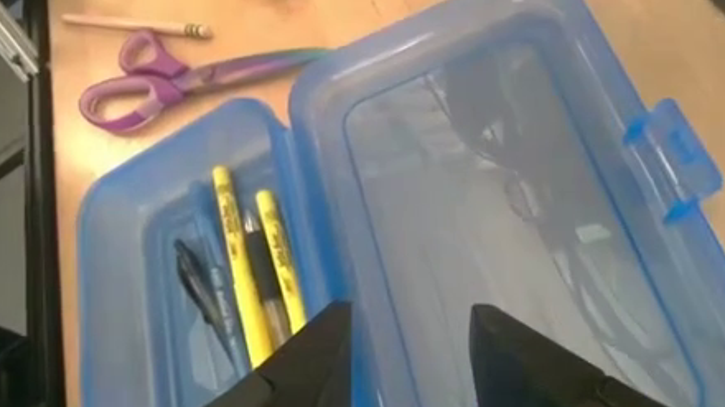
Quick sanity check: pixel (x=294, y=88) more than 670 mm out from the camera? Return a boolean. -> false
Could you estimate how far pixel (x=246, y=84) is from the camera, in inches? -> The camera is 13.1 in from pixel (x=246, y=84).
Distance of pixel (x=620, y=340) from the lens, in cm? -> The camera is 19.3 cm from pixel (x=620, y=340).
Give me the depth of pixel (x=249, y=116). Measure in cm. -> Roughly 29.2 cm from the viewpoint.
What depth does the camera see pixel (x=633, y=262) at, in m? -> It's about 0.200 m away.
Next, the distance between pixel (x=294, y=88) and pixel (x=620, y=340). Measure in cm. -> It comes to 18.5 cm.
